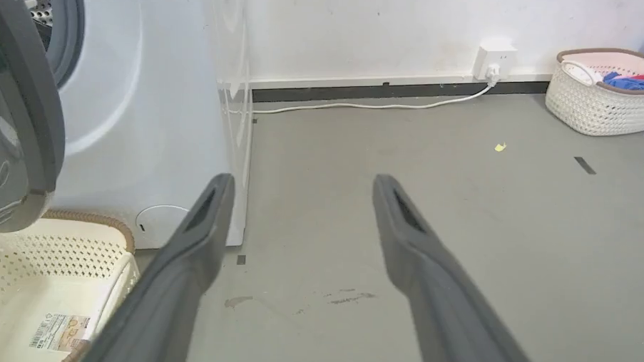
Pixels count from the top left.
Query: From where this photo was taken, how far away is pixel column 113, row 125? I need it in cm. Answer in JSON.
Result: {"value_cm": 42.0}
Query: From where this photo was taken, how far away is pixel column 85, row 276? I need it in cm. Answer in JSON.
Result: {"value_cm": 56.8}
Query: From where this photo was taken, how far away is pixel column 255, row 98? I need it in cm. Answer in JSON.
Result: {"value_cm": 101.5}
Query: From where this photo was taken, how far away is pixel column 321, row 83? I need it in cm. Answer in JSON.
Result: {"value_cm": 100.2}
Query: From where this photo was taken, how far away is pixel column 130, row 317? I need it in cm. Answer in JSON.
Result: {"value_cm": 6.4}
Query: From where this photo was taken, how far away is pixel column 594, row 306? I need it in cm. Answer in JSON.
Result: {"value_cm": 60.6}
